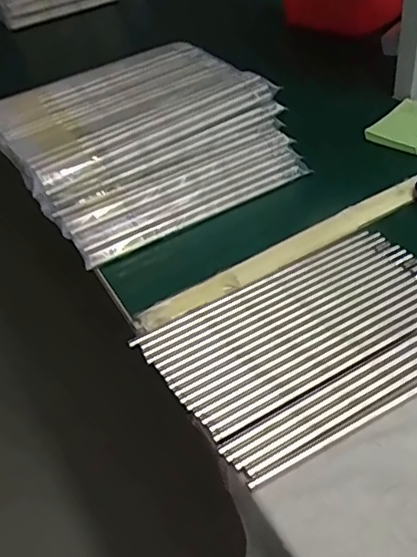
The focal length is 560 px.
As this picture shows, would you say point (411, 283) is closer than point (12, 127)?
Yes

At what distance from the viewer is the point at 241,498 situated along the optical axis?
0.36 meters

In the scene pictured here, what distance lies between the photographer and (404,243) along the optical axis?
1.623 feet

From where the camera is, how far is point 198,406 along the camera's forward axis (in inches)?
15.85

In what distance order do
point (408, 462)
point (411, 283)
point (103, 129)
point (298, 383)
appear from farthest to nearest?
point (103, 129) > point (411, 283) > point (298, 383) > point (408, 462)

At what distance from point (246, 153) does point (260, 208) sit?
6.2 cm

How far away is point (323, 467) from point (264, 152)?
0.34 meters

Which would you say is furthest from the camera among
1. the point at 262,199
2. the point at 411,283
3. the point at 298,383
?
the point at 262,199

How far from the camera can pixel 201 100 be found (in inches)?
21.86

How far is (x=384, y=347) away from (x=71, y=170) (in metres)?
0.30

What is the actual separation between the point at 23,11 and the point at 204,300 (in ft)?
3.11

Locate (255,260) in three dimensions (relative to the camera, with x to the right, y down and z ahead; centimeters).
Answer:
(4.4, -1.6, 51.0)

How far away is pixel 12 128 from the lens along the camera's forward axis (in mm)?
552

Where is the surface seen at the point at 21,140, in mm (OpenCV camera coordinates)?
(-174, -129, 537)

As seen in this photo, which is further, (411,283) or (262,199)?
(262,199)

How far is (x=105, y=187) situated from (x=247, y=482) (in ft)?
0.96

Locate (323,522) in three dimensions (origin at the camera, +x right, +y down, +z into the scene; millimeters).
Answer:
(70, 148, 334)

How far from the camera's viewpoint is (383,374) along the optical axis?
0.40 metres

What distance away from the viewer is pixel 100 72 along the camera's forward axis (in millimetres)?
633

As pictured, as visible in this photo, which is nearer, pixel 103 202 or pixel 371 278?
pixel 371 278

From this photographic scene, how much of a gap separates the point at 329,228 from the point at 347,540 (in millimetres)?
292

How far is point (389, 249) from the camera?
1.616 ft

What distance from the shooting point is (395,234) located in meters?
0.51
